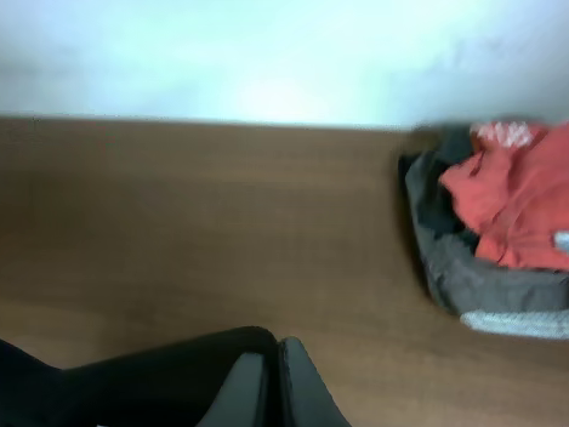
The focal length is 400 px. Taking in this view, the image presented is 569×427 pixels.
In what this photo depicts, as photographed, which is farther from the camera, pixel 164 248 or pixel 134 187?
pixel 134 187

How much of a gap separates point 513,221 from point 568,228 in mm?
64

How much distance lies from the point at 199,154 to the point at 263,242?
24.4cm

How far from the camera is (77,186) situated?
2.516 ft

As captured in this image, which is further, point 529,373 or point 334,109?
point 334,109

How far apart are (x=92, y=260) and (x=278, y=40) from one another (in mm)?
489

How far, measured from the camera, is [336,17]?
0.599m

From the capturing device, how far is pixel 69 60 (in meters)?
0.733

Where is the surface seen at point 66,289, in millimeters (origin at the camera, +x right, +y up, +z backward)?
(-368, -128, -649)

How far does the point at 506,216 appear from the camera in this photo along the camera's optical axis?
540 millimetres

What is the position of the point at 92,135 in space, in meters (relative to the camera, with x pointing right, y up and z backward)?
(-0.417, 0.170, -0.839)

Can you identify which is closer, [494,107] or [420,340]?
[420,340]

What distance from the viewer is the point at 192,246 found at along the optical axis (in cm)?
67.4

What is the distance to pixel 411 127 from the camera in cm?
77.2

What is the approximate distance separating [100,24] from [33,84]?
26.0 cm

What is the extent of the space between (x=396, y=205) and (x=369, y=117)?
19.2 cm

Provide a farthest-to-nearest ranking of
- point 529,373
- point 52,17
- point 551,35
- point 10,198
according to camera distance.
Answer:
1. point 10,198
2. point 52,17
3. point 551,35
4. point 529,373

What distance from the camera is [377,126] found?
0.783m

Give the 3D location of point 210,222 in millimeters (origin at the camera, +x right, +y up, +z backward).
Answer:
(-132, -16, -697)

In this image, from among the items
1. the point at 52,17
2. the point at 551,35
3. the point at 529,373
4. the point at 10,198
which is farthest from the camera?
the point at 10,198

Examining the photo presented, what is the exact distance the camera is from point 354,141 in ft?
2.530

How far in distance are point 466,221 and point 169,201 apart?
0.500 meters

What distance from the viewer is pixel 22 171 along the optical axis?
2.628 feet
